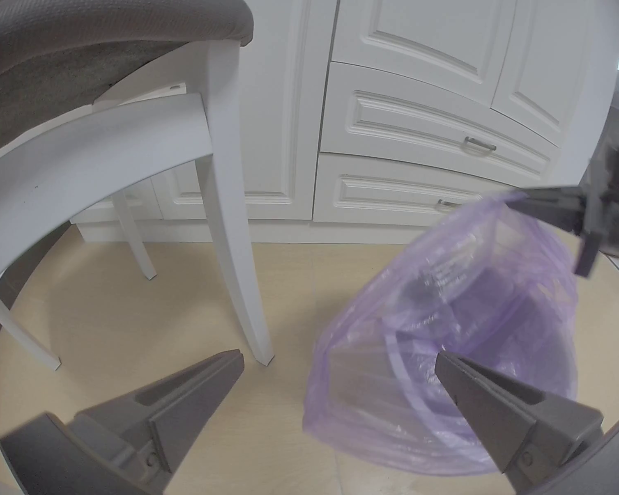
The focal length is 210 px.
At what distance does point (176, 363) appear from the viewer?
1.088ft

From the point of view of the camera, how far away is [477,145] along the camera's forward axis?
40.3 cm

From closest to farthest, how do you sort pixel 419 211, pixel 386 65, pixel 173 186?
pixel 386 65 → pixel 173 186 → pixel 419 211

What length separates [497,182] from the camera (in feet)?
1.536

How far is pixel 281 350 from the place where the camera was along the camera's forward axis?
370 mm

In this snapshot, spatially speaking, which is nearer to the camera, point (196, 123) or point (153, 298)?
point (196, 123)

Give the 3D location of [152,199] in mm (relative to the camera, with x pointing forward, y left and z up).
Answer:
(479, 406, 122)

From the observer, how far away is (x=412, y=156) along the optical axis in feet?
1.425

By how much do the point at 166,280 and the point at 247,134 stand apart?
39.0cm

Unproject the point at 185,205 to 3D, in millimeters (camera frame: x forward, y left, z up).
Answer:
(499, 313, 104)

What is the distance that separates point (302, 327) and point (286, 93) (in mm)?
455

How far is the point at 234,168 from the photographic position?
0.476ft

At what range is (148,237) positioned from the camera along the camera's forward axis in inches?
22.24

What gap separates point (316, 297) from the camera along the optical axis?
468 millimetres

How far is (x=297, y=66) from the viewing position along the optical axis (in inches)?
12.68

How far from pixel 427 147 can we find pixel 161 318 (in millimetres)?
701

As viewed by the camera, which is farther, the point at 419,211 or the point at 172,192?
the point at 419,211

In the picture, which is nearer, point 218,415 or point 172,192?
point 218,415

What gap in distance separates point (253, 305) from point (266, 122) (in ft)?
1.151

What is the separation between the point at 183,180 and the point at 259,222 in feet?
0.698

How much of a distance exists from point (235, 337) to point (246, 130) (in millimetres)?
408

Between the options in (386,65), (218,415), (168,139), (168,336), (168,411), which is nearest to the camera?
(168,411)

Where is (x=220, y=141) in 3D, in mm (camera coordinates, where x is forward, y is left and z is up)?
(125, 58, 67)
